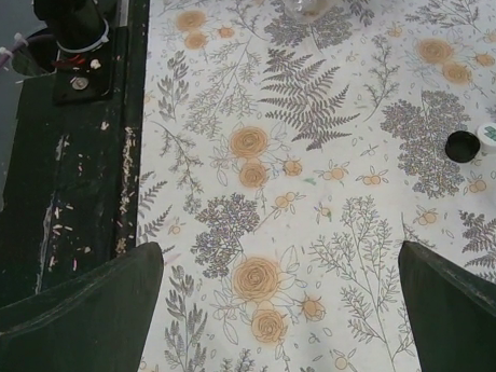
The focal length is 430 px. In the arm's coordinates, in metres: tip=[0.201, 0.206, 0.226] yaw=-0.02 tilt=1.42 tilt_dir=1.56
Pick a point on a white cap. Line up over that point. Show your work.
White cap: pixel (493, 136)
Spot straight below the gripper: (301, 362)
Offset right in the image ≈ 0.187 m
Offset up in the image ≈ 0.199 m
Image right, in the arm's axes = (cos(yaw), sin(yaw)) = (cos(-0.02), sin(-0.02)) = (1.000, -0.020)
Image up, in the arm's axes = (-sin(yaw), cos(yaw)) = (0.020, 1.000)
Move = offset right × image right + offset up × image up = 0.187 × (1.000, -0.020) + 0.199 × (0.020, 1.000) = (0.191, 0.195) m
Goal = tip + move = (0.201, 0.206) + (0.191, 0.195) = (0.392, 0.401) m
Length of the move = √(0.191² + 0.195²) = 0.273 m
Already lined up (within 0.02 m)? 0.273 ≥ 0.02, so no
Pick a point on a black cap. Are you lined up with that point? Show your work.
Black cap: pixel (462, 149)
Spot straight below the gripper: (301, 362)
Offset right in the image ≈ 0.158 m
Offset up in the image ≈ 0.191 m
Image right, in the arm's axes = (cos(yaw), sin(yaw)) = (cos(-0.02), sin(-0.02)) = (1.000, -0.020)
Image up, in the arm's axes = (-sin(yaw), cos(yaw)) = (0.020, 1.000)
Move = offset right × image right + offset up × image up = 0.158 × (1.000, -0.020) + 0.191 × (0.020, 1.000) = (0.162, 0.188) m
Goal = tip + move = (0.201, 0.206) + (0.162, 0.188) = (0.363, 0.394) m
Length of the move = √(0.162² + 0.188²) = 0.248 m
Lined up (within 0.02 m)? 0.248 ≥ 0.02, so no
